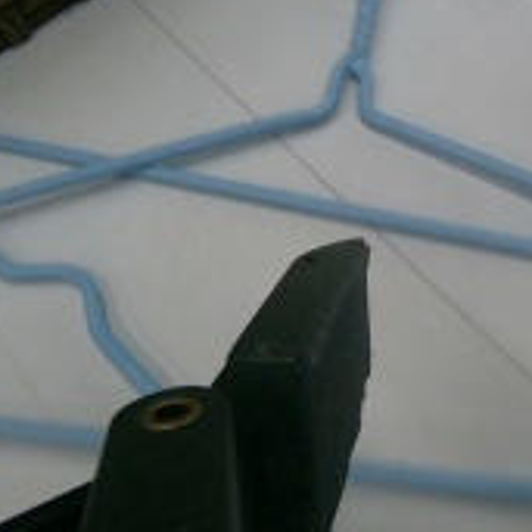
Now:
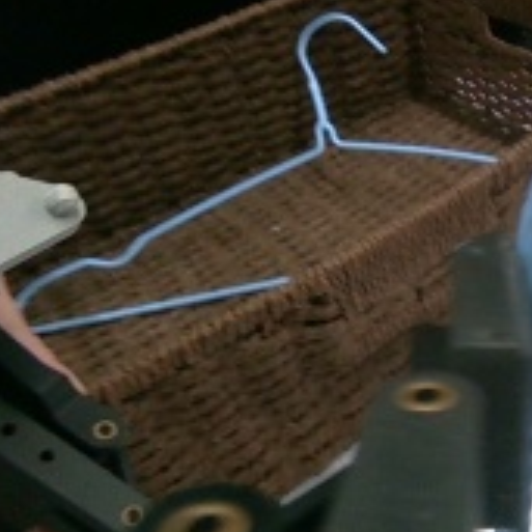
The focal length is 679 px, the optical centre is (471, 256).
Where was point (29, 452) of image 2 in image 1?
moved
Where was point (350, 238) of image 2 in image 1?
out of view
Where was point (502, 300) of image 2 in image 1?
on the gripper
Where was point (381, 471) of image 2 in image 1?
on the gripper
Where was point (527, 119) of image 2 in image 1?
out of view
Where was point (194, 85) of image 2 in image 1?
out of view
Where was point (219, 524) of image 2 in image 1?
on the gripper
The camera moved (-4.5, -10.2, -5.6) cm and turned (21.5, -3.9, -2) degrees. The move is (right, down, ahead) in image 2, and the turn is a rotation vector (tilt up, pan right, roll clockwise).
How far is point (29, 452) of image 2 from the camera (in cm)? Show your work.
Same point in image 1: it moved, so can't triangulate
Depth ≈ 15.3 cm
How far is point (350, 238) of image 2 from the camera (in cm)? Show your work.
Same point in image 1: out of view, so can't triangulate
Depth ≈ 43.8 cm
